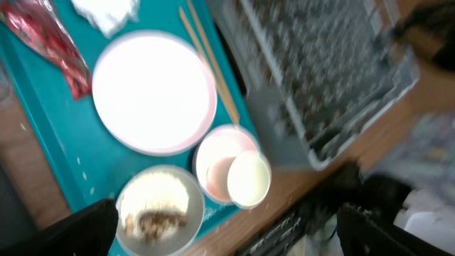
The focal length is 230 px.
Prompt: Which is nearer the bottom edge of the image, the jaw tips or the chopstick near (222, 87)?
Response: The jaw tips.

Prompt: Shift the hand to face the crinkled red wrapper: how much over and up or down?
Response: Left: 0.242 m, up: 0.071 m.

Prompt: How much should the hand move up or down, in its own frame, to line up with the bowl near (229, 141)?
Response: Down: 0.120 m.

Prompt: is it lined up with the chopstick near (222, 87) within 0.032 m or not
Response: No.

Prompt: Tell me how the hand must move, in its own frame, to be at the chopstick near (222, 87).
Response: Left: 0.011 m, down: 0.048 m, forward: 0.344 m.

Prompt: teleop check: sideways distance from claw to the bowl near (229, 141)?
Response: Right: 0.003 m.

